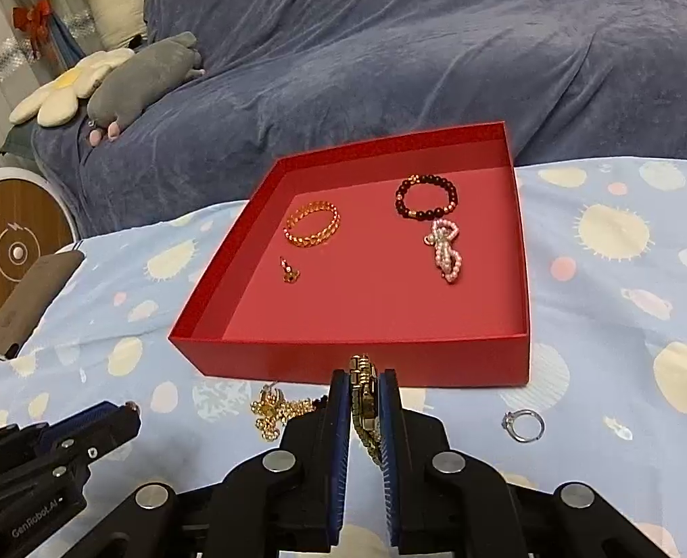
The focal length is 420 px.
Prompt: The red tray at pixel column 363, row 290 or point column 123, row 198, which one's closer?
Response: The red tray at pixel column 363, row 290

Prompt: How much further from the camera does point column 234, row 21 appear to be than point column 67, row 337? Round it.
Response: Approximately 31 in

Prompt: How far away from the viewer does point column 490, row 397 sit? Round it.
Response: Approximately 9 in

Prompt: Say the depth of point column 274, row 66. Round it.
Response: Approximately 39 in

Prompt: Could you check which is nearer to the camera, point column 12, row 249 or point column 642, row 237?
Response: Point column 642, row 237

